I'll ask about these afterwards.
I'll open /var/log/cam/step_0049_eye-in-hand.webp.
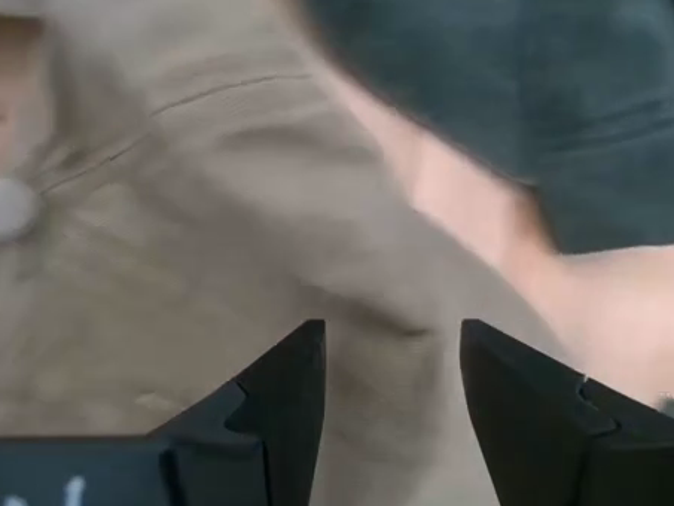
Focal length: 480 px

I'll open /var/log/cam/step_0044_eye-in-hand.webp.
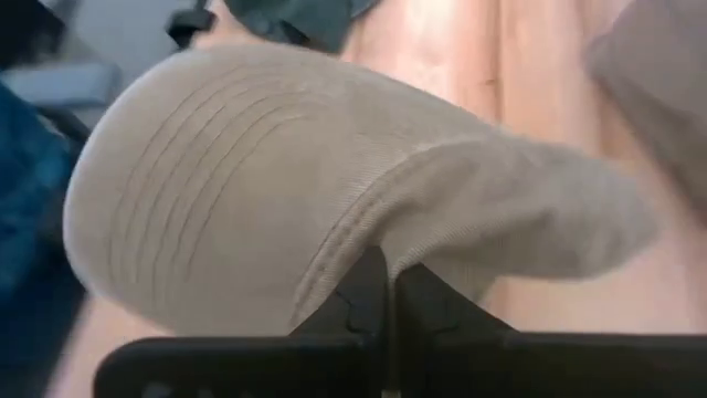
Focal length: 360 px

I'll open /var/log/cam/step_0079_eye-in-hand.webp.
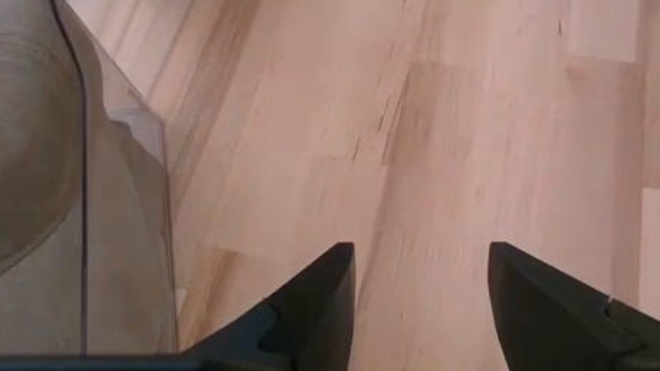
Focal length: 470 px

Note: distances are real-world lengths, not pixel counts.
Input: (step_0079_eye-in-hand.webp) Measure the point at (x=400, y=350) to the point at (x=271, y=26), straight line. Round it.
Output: 22 cm
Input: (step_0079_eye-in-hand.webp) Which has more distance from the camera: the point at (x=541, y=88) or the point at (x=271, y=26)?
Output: the point at (x=271, y=26)
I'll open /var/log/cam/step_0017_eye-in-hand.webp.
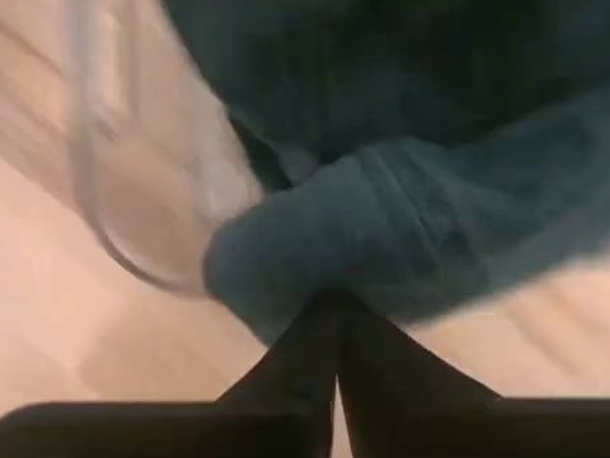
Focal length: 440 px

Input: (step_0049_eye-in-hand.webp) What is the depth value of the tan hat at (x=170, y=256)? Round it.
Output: 15 cm
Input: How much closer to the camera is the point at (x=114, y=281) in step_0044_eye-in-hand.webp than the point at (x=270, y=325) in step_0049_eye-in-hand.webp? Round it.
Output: 5 cm
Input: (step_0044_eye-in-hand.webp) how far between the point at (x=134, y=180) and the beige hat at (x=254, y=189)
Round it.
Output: 4 cm
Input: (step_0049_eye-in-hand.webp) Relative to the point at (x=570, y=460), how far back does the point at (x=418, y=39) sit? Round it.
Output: 12 cm
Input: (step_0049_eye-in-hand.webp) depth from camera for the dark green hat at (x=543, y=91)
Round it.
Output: 20 cm
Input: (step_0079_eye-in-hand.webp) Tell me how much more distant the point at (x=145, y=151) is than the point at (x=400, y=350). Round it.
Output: 6 cm
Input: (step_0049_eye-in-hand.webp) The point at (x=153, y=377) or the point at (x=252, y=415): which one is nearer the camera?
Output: the point at (x=252, y=415)
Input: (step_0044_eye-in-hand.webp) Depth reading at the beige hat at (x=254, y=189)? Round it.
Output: 11 cm
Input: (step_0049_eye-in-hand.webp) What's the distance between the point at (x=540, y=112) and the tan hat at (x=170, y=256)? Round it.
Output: 16 cm
